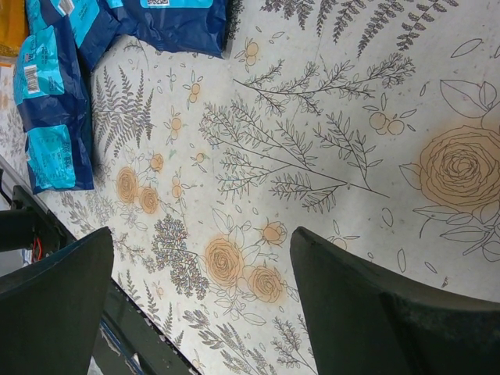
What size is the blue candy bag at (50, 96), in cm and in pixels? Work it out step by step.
Physical size ≈ 18.4 cm
Edge pixels: (39, 31), (68, 189)
Apparent size = √((68 − 39)² + (189 − 31)²) = 161 px
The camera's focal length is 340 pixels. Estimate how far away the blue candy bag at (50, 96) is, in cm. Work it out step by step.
Depth = focal length × physical size ÷ apparent size = 340 × 18.4 ÷ 161 = 38.9 cm
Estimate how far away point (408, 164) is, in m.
0.180
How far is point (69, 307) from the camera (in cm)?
10.0
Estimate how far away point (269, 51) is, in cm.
23.5
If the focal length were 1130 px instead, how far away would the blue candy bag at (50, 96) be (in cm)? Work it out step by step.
Depth = focal length × physical size ÷ apparent size = 1130 × 18.4 ÷ 161 = 129.1 cm
